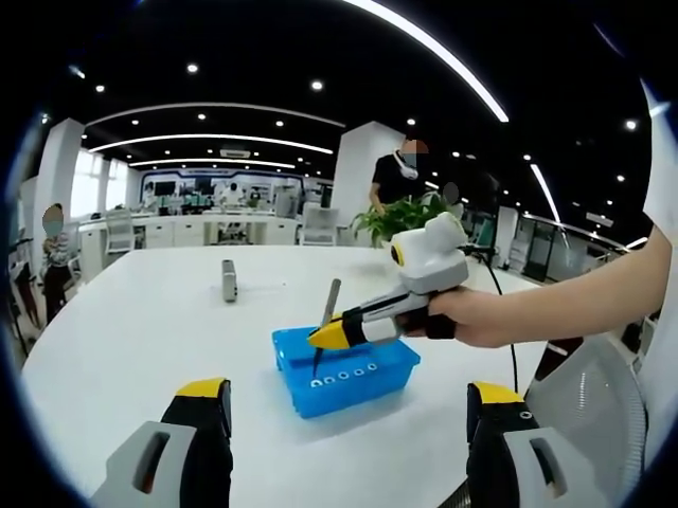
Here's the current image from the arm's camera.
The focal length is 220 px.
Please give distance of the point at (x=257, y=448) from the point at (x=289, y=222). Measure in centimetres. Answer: 274.6cm
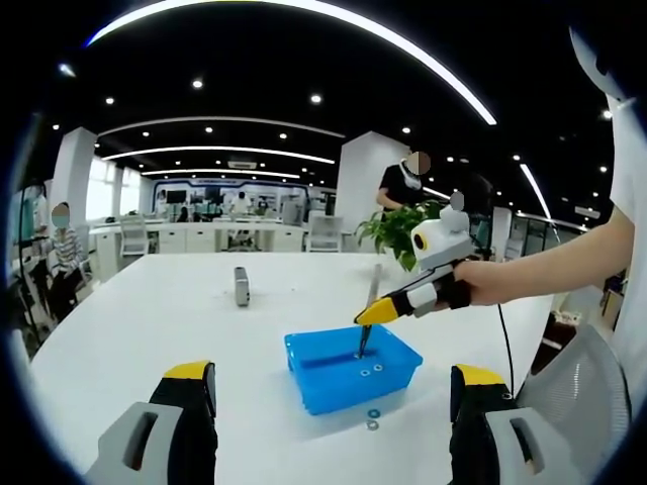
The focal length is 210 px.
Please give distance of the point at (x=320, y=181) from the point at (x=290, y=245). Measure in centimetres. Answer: 295.1cm
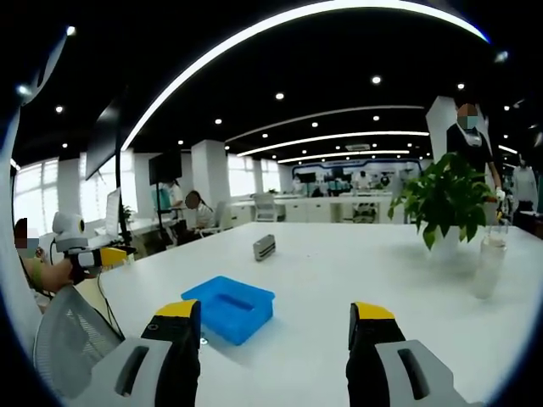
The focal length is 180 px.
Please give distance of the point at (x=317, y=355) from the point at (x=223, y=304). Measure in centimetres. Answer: 23.8cm
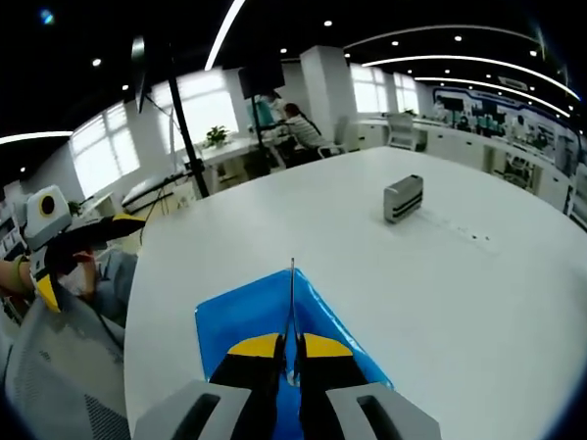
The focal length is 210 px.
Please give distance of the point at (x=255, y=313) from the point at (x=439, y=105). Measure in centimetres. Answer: 611.2cm
